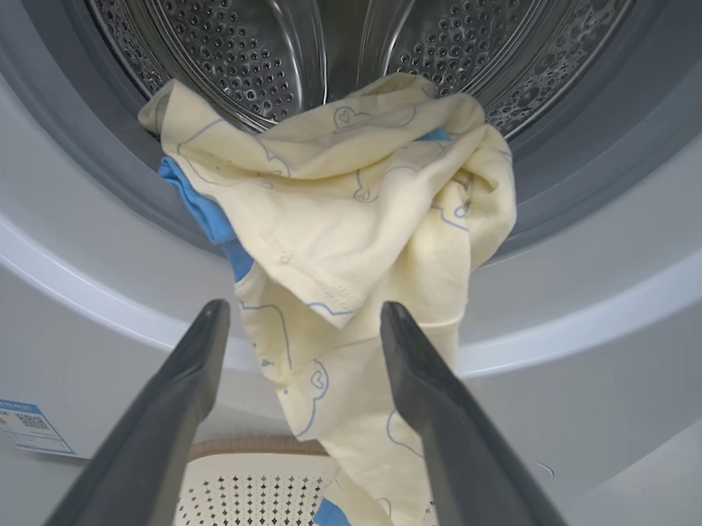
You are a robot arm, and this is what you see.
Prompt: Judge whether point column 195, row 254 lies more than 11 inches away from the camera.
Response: no

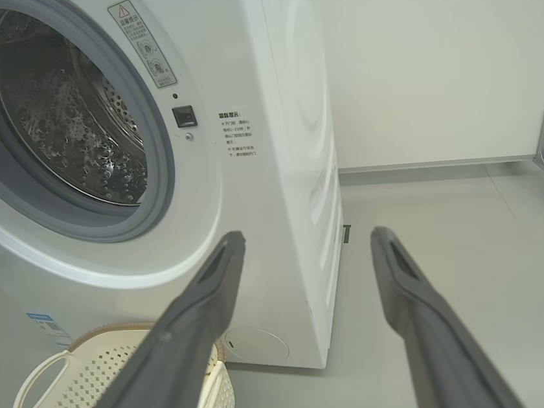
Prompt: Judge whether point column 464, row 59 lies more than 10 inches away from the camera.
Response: yes

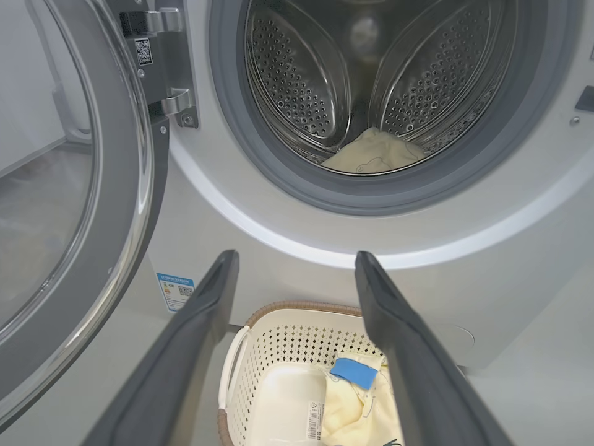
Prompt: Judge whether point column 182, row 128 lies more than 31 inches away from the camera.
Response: no

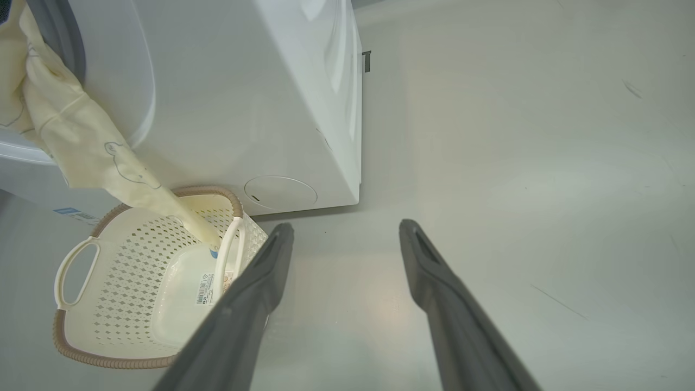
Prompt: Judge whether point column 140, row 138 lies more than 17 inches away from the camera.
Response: no

